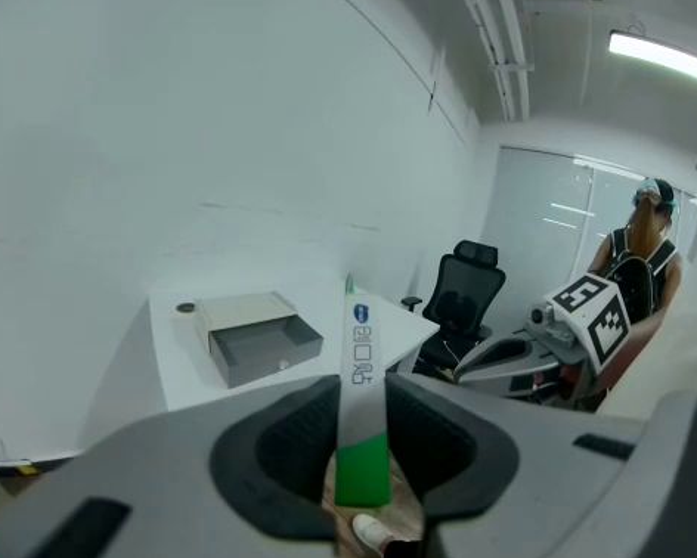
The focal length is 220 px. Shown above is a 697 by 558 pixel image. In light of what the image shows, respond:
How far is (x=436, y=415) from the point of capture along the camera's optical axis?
73 mm

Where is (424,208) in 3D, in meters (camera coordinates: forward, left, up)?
(1.641, -0.597, 0.554)

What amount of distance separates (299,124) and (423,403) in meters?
0.943

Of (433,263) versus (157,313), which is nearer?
(157,313)

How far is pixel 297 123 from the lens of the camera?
2.397 ft

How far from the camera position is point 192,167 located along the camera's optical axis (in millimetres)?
551

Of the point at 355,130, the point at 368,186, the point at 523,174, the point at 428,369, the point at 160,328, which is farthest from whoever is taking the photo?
the point at 523,174

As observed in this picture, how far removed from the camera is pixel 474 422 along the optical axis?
6.3 centimetres

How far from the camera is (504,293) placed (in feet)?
7.101

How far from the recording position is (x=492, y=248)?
147.3 cm

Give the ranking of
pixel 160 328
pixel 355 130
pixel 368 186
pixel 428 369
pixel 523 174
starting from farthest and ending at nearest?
1. pixel 523 174
2. pixel 428 369
3. pixel 368 186
4. pixel 355 130
5. pixel 160 328

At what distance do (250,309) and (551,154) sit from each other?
3.031 meters

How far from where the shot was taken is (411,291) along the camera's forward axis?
1.939 metres

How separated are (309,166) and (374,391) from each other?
914 mm

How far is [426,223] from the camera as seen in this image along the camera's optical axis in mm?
1730

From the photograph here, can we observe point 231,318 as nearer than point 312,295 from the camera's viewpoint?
Yes

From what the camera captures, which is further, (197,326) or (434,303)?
(434,303)

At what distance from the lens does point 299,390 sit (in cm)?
9.4

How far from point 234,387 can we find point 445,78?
2.230 metres

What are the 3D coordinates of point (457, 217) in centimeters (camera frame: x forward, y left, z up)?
(223.6, -119.5, 67.4)

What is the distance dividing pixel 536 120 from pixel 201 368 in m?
3.351

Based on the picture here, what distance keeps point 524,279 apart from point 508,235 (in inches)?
20.56

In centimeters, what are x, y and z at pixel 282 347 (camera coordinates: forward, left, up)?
(53.6, 16.4, -17.2)
